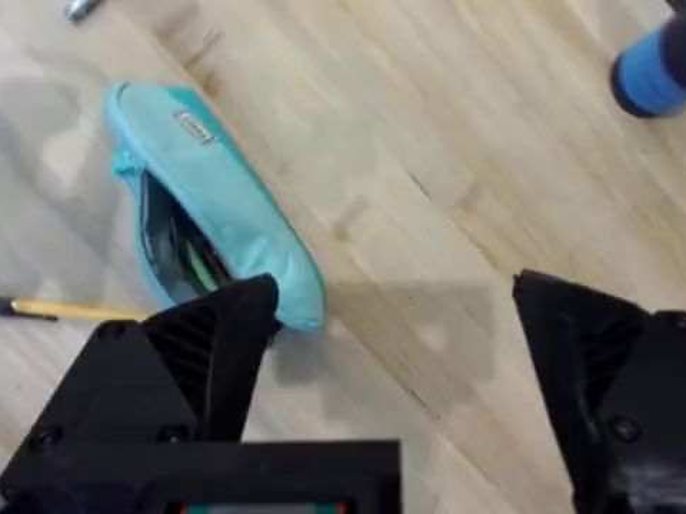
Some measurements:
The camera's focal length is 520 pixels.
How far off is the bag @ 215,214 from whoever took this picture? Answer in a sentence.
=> The bag @ 215,214 appears at a camera distance of 37.4 cm.
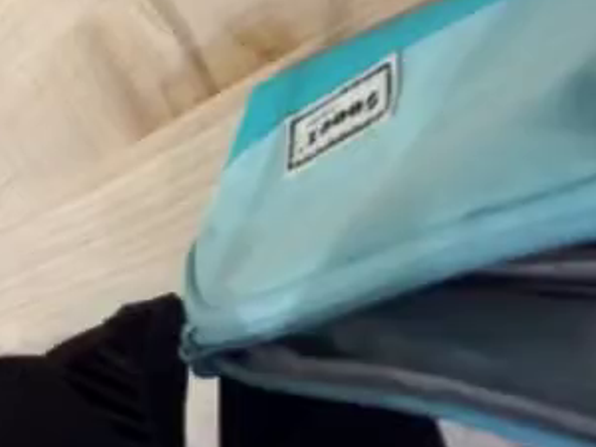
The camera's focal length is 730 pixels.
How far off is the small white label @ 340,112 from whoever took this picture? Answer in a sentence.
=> The small white label @ 340,112 appears at a camera distance of 20.7 cm.
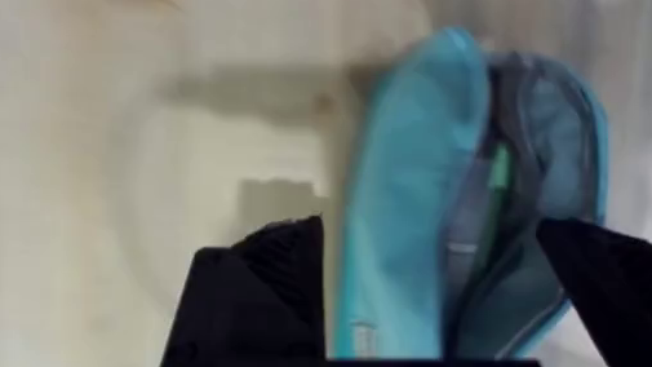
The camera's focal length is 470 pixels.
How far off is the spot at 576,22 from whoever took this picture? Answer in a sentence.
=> The spot at 576,22 appears at a camera distance of 29.3 cm.
